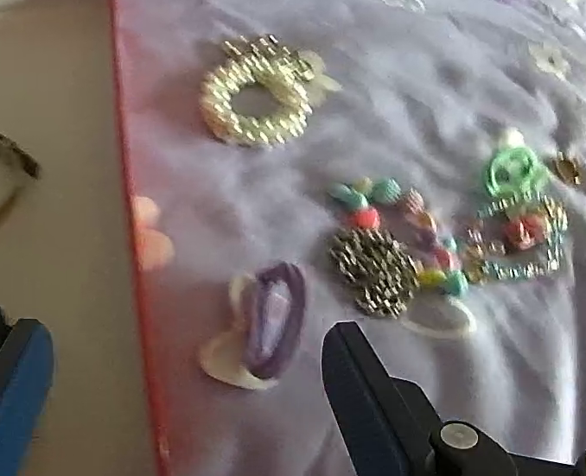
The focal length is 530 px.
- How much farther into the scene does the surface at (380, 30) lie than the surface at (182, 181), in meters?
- 0.099 metres
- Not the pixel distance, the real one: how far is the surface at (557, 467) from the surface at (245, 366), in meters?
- 0.129 metres
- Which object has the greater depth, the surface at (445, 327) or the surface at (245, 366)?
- The surface at (445, 327)
